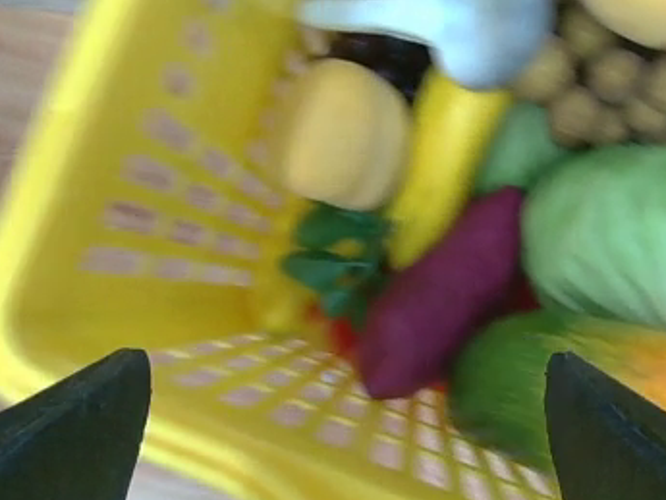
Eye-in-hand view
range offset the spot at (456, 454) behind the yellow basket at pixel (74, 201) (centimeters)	6
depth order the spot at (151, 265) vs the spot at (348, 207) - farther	spot at (348, 207)
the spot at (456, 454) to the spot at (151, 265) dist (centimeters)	13
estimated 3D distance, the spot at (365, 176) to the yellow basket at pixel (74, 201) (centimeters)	13
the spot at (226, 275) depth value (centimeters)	35
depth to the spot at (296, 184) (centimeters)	31
